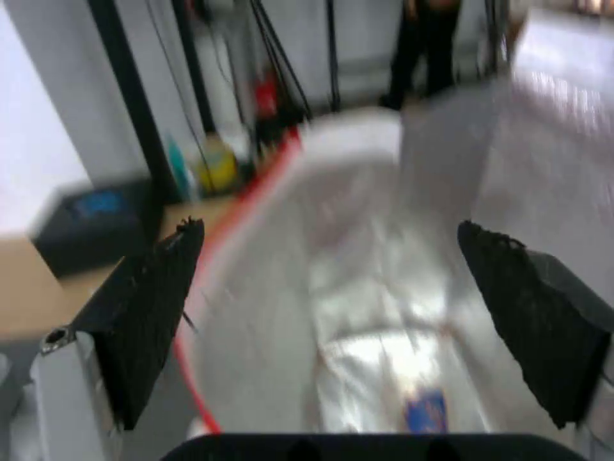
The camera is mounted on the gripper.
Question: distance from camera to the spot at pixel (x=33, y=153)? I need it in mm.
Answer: Maybe 681 mm.

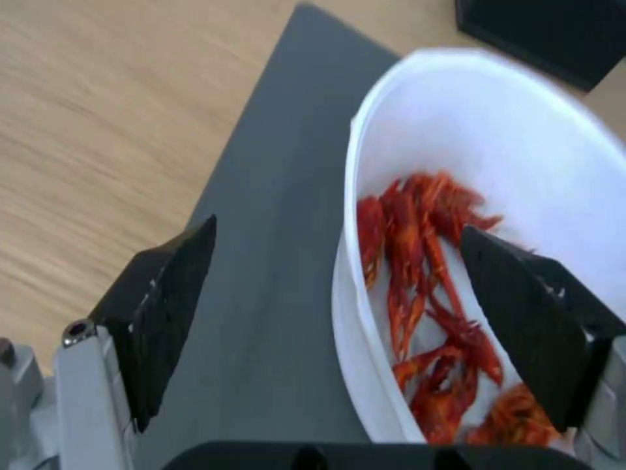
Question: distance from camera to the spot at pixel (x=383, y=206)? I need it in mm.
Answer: Maybe 232 mm.

